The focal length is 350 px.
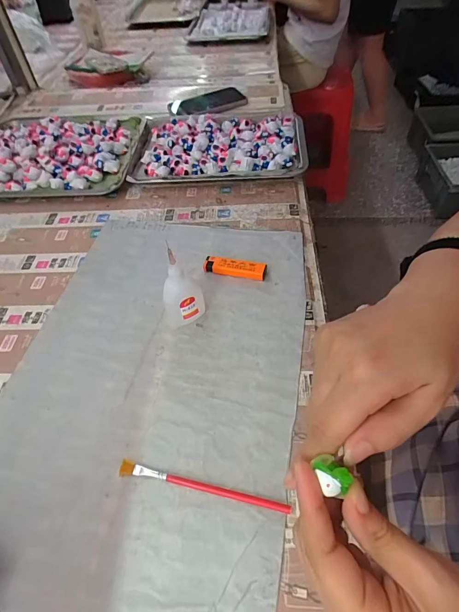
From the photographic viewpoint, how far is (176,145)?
0.619m

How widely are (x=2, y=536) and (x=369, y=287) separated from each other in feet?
4.332

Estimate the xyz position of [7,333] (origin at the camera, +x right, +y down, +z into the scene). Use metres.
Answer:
(-0.267, 0.034, 0.424)

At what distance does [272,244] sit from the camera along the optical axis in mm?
484

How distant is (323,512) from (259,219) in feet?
1.372

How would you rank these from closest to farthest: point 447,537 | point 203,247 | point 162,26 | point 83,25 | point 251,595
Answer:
point 251,595, point 447,537, point 203,247, point 83,25, point 162,26

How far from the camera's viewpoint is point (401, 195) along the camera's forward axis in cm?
163.4

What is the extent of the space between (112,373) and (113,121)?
546mm

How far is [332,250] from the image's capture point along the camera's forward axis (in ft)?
4.772

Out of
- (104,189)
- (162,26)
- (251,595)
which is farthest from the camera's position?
(162,26)

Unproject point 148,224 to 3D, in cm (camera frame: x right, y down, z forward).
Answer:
(-12.2, -12.2, 53.0)

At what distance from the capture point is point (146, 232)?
52.1 cm

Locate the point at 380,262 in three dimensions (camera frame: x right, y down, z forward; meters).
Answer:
(0.613, -0.177, 1.430)

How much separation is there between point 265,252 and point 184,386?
21.3cm

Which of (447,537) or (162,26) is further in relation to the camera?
(162,26)

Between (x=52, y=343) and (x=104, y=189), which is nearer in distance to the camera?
(x=52, y=343)

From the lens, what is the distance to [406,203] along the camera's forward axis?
1600 millimetres

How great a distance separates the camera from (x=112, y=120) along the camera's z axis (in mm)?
692

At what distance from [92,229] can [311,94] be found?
1.106 m

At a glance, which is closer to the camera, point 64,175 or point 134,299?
point 134,299

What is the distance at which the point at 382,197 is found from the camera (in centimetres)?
162.9

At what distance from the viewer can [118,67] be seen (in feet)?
2.769

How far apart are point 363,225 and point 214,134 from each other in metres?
1.093
